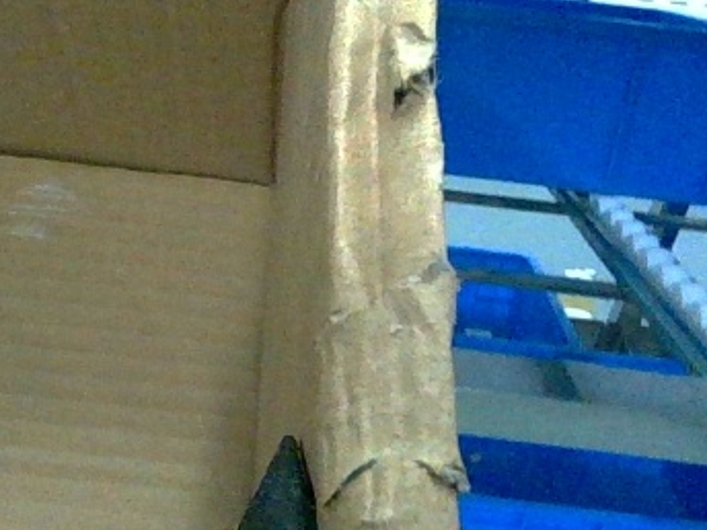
**Question:** Could you check which is nearer to the camera, the point at [237, 181] or the point at [681, 344]?
(A) the point at [681, 344] (B) the point at [237, 181]
**Answer:** (B) the point at [237, 181]

**Question:** I'm trying to figure out if the point at [705, 120] or the point at [144, 426] is closer to the camera. Which?
(A) the point at [705, 120] (B) the point at [144, 426]
**Answer:** (B) the point at [144, 426]

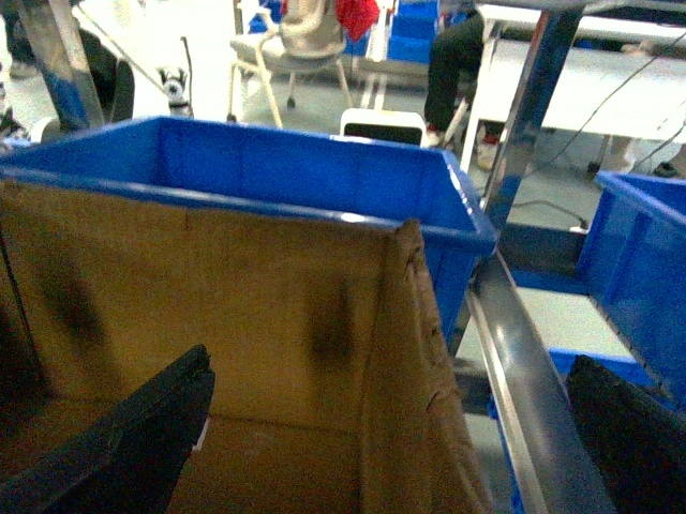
**Question:** Could you check which is nearer to the camera, the point at [90, 456] or the point at [662, 208]?
(A) the point at [90, 456] (B) the point at [662, 208]
**Answer:** (A) the point at [90, 456]

**Question:** I'm trying to figure out if the point at [80, 289] or the point at [538, 381] is closer to the camera. Which?
(A) the point at [80, 289] (B) the point at [538, 381]
**Answer:** (A) the point at [80, 289]

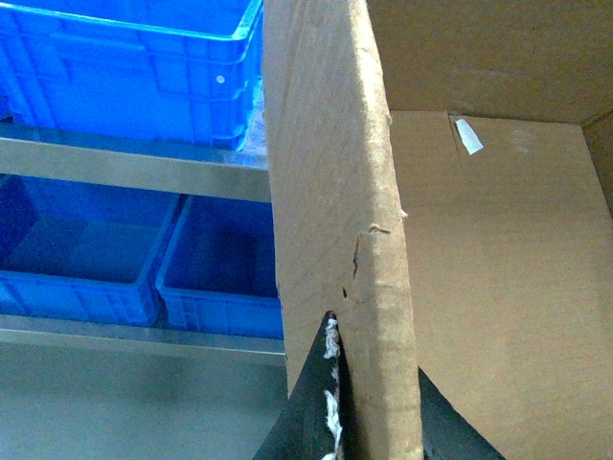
**Question:** Could you check which is nearer to the camera, the point at [376, 264] or the point at [432, 34]?
(A) the point at [432, 34] (B) the point at [376, 264]
**Answer:** (B) the point at [376, 264]

**Question:** I'm trying to figure out if the point at [572, 99] or the point at [56, 202] is closer to the camera. Which?
(A) the point at [572, 99] (B) the point at [56, 202]
**Answer:** (A) the point at [572, 99]

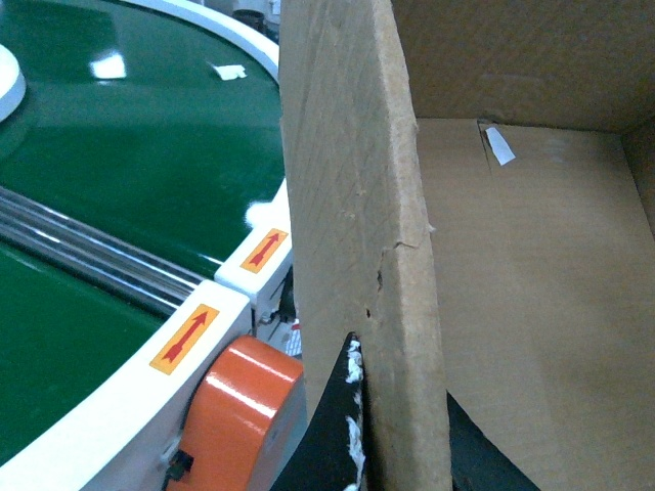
**Question:** Could you check which is nearer to the camera, the point at [555, 325] or the point at [316, 56]?
(A) the point at [555, 325] (B) the point at [316, 56]
**Answer:** (B) the point at [316, 56]

**Question:** I'm trying to figure out if the point at [611, 291] or the point at [145, 299] is closer to the camera. Which?
(A) the point at [145, 299] (B) the point at [611, 291]
**Answer:** (B) the point at [611, 291]

